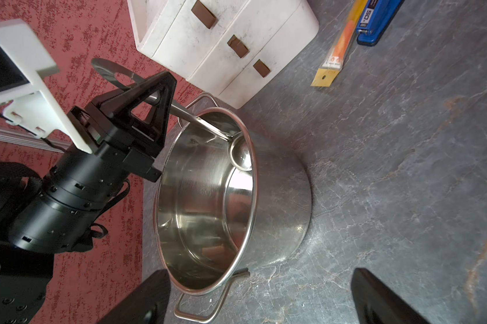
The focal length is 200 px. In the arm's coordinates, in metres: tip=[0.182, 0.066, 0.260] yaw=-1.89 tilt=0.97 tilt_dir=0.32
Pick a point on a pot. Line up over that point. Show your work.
Pot: at (281, 195)
Where the gripper would land: (373, 246)
Offset right in the picture ~ -0.081 m
Offset up in the picture ~ 0.063 m
Picture right, in the arm's axes = (cos(yaw), sin(yaw)) = (cos(-1.89), sin(-1.89)) = (-0.314, -0.949)
Picture up, in the arm's axes = (-sin(yaw), cos(yaw)) = (0.949, -0.314)
Move = offset right * picture right + offset up * picture up = -0.081 * (-0.314, -0.949) + 0.063 * (0.949, -0.314) = (0.085, 0.057) m
New position = tip + move = (0.182, 0.066) + (0.085, 0.057) = (0.267, 0.123) m
Length of the move = sqrt(0.085**2 + 0.057**2) = 0.102 m
Lined up to begin with (within 0.02 m)? 0.102 >= 0.02, so no
